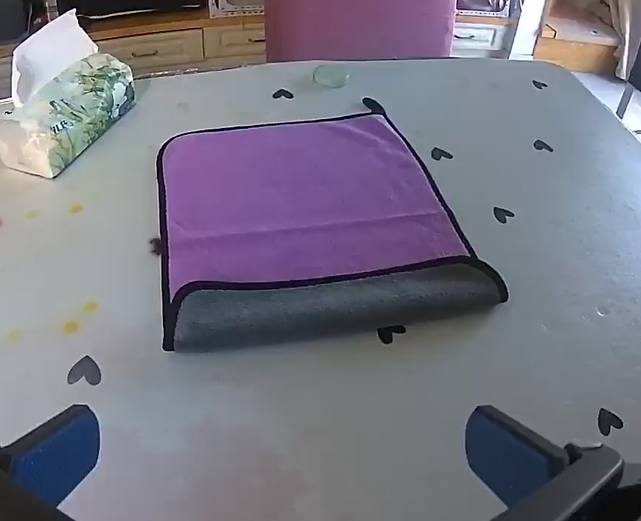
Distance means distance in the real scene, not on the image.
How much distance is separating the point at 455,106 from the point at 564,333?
386mm

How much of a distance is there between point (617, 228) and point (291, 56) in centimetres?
162.7

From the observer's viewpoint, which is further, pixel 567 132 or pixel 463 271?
pixel 567 132

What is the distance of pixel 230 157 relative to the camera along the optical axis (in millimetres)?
610

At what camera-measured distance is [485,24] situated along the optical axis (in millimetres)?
2410

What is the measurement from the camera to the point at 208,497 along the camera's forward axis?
0.353 m

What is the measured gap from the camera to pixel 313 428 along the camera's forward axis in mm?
398

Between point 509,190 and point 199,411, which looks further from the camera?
point 509,190

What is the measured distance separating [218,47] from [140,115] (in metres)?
1.672

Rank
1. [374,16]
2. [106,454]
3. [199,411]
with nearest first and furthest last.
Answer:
[106,454]
[199,411]
[374,16]

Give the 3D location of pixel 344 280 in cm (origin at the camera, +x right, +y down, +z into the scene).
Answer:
(2.1, 1.8, 48.7)

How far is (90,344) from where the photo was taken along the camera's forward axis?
42.9 cm

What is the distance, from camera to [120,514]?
1.101 ft

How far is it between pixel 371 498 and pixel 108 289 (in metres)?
0.287

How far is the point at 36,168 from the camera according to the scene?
0.561m

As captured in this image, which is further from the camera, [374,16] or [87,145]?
[374,16]

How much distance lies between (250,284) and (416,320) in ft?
0.479

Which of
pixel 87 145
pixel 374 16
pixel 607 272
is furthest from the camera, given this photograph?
pixel 374 16

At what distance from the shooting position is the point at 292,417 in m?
0.403

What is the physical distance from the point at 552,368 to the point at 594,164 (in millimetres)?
362

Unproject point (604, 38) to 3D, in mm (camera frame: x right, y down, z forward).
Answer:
(1550, -1206, 2558)

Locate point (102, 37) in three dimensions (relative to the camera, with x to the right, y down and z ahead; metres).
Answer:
(-0.865, -0.911, 1.993)

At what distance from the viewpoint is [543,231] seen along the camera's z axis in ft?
1.882
